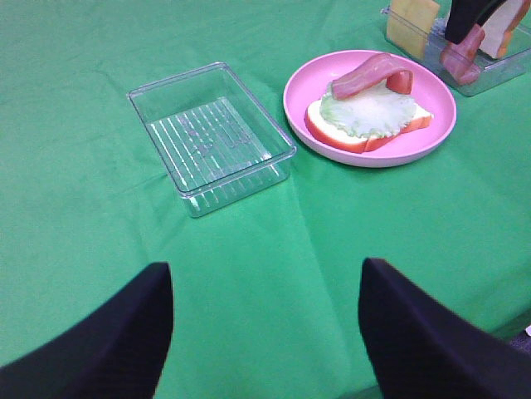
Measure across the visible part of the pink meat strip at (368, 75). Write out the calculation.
Physical size ≈ 8.9 cm
Endpoints: (337, 78), (412, 71)
Size in the image = √((412 - 337)² + (78 - 71)²) = 75 px
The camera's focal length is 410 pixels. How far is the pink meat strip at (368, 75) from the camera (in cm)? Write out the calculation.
Depth = focal length · physical size / size in the image = 410 · 8.9 / 75 = 48.7 cm
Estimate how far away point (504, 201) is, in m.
0.443
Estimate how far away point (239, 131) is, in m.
0.524
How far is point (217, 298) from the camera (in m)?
0.378
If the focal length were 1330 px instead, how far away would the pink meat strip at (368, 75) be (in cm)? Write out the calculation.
Depth = focal length · physical size / size in the image = 1330 · 8.9 / 75 = 157.8 cm
